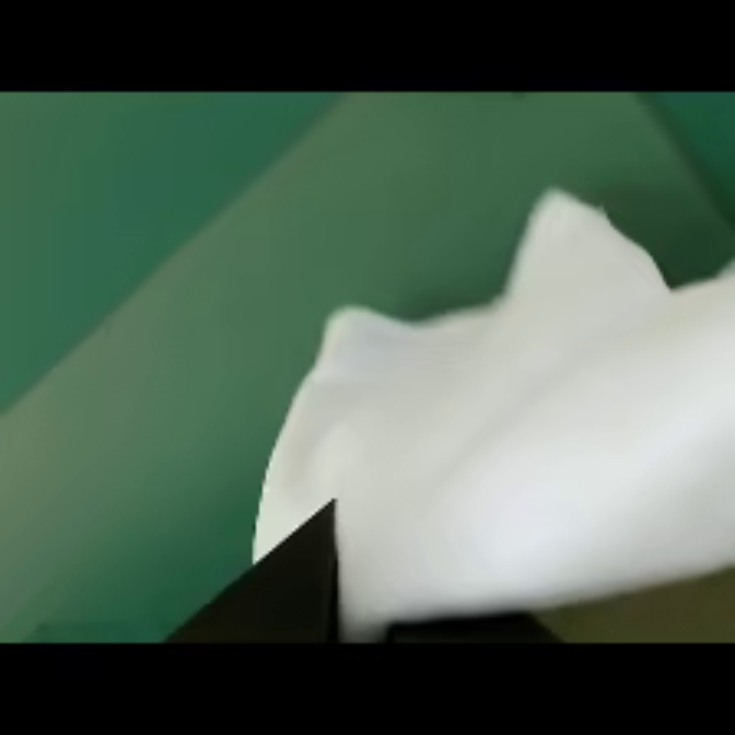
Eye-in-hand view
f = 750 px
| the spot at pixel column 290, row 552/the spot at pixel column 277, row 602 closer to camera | The spot at pixel column 277, row 602. |
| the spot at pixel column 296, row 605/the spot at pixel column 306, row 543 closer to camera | The spot at pixel column 296, row 605. |
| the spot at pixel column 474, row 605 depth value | 114 millimetres. |
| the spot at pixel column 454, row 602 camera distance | 115 millimetres. |
